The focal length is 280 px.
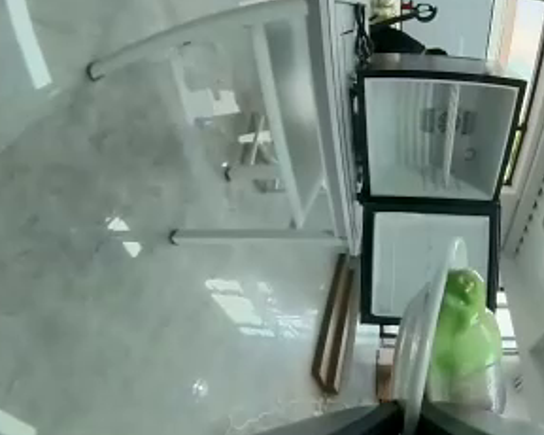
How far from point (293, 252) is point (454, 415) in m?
2.417

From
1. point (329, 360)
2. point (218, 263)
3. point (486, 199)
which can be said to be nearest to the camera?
point (486, 199)

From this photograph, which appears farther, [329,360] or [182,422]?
[329,360]

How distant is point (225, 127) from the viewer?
5.308 ft

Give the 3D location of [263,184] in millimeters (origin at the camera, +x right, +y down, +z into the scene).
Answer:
(-58, -218, 1999)

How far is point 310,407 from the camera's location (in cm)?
258.9

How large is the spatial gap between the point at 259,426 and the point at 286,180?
5.566ft

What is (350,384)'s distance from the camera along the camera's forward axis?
338.0 centimetres

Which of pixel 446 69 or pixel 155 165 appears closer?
pixel 446 69

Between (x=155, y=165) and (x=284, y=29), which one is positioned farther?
(x=155, y=165)

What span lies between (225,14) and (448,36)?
10.081ft

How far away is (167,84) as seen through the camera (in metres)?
1.241

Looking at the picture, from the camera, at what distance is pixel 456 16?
214.5 cm

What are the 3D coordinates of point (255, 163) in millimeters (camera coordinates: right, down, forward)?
(-98, -313, 1773)

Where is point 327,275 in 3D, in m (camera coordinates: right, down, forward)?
(0.634, 0.682, 3.363)

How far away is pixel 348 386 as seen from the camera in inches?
131.54

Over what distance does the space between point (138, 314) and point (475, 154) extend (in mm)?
1390

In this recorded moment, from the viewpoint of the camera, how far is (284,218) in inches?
89.86

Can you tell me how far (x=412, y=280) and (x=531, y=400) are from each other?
3276 mm

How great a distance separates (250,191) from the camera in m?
1.856

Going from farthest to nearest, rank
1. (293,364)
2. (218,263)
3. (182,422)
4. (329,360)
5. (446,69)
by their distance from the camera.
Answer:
(329,360)
(293,364)
(218,263)
(182,422)
(446,69)

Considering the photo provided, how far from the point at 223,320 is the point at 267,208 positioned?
0.807 metres

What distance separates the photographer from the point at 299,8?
60.0 cm
